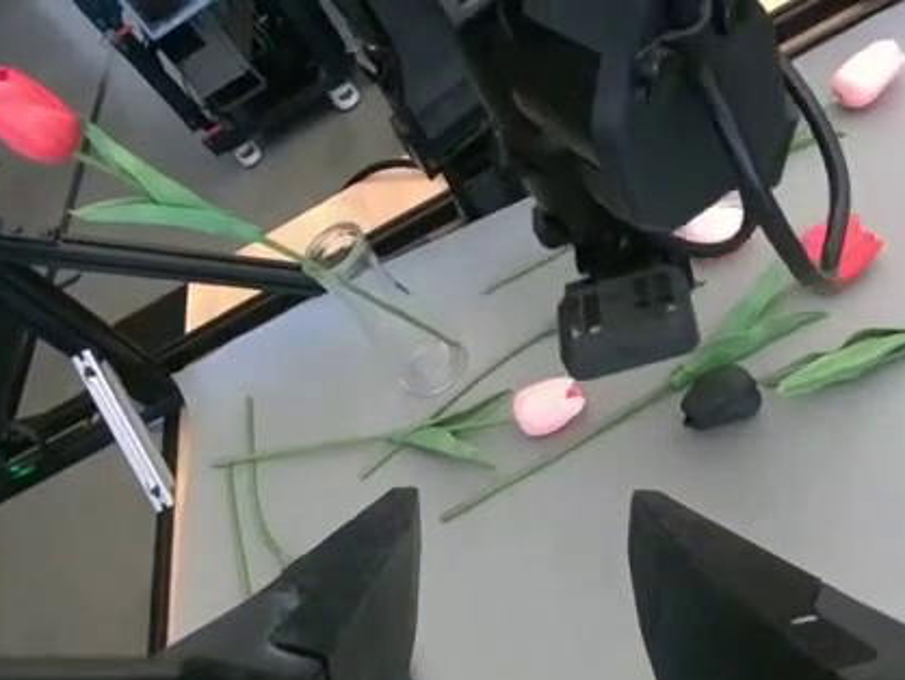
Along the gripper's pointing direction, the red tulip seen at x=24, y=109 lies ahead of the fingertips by 25.6cm.
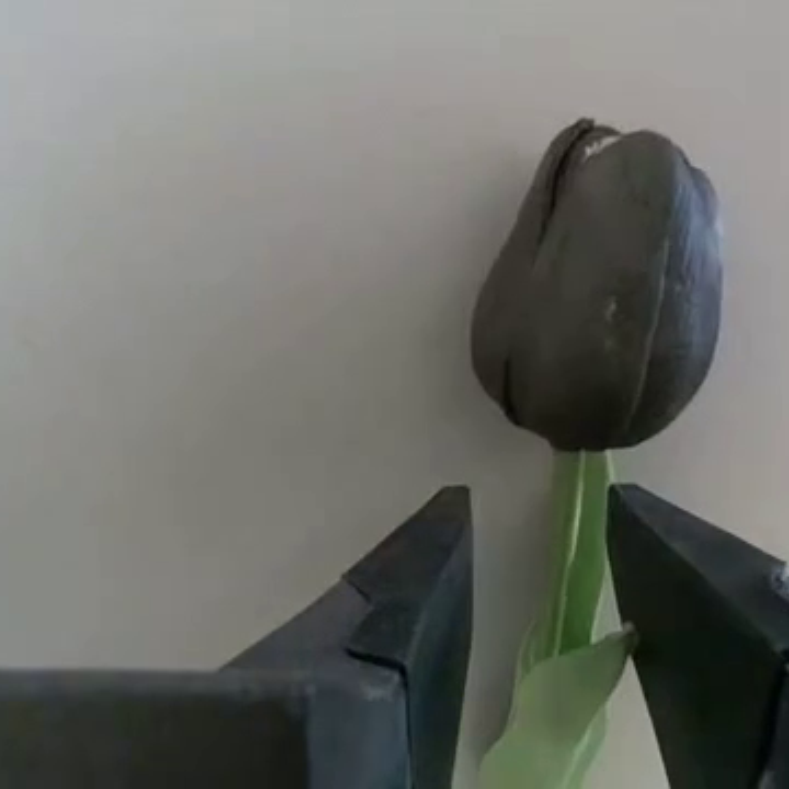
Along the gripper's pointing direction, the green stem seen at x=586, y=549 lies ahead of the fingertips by 0.8cm.
